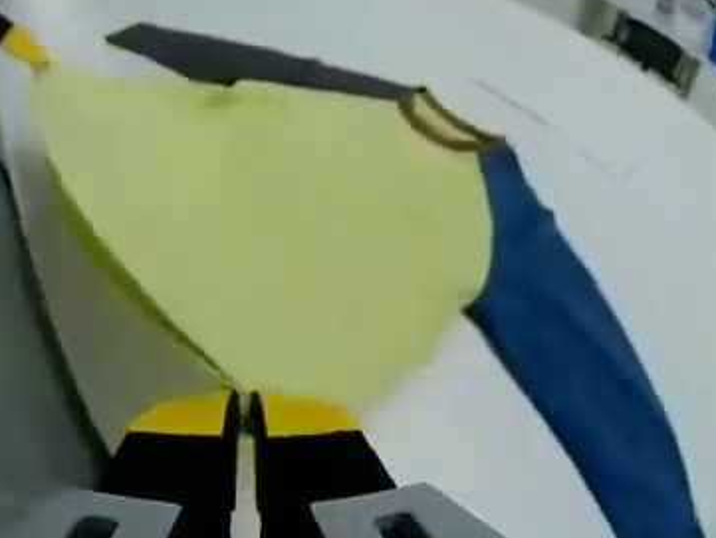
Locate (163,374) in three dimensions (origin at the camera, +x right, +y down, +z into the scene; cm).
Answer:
(-11.3, 6.7, 23.1)

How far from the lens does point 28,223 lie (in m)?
0.272

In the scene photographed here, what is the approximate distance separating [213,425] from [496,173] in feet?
1.244

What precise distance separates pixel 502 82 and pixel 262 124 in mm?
383

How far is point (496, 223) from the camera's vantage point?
35.7cm

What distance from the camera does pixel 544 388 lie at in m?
0.268

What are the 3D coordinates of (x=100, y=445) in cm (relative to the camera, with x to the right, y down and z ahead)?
(-14.4, 11.4, 20.4)

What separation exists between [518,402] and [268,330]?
174 millimetres

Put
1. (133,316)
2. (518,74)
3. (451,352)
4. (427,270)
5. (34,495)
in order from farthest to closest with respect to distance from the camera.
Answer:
(518,74)
(427,270)
(451,352)
(133,316)
(34,495)

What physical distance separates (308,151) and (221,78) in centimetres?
18.1

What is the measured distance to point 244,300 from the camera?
254mm

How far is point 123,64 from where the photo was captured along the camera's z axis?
448mm

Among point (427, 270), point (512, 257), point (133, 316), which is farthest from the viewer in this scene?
point (512, 257)

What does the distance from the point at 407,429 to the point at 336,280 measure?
0.354 ft

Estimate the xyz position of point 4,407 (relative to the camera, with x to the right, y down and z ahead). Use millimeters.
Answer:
(-217, 104, 193)

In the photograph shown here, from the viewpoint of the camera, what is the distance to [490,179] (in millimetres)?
393

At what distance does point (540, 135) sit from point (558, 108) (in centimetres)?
11.2

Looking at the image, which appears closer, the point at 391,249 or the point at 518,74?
the point at 391,249

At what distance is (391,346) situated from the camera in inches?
10.47

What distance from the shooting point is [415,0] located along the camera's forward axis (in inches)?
29.78

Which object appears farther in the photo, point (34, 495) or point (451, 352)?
point (451, 352)

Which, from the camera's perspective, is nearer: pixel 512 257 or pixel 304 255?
pixel 304 255

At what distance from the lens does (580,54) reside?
0.737m
